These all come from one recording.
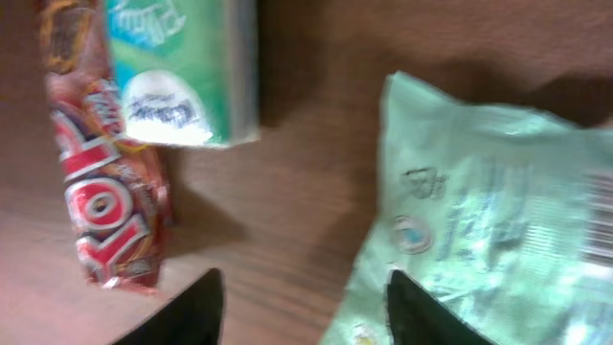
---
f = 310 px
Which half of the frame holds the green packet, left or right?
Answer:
left
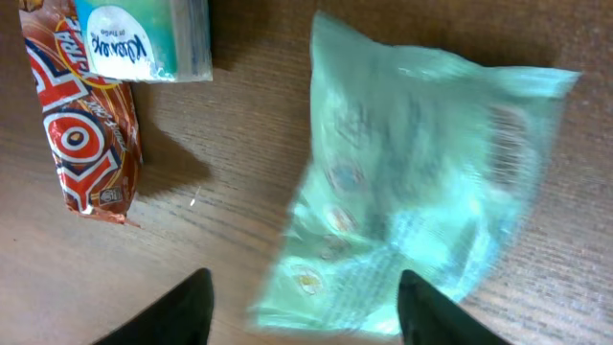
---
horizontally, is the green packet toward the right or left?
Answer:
right
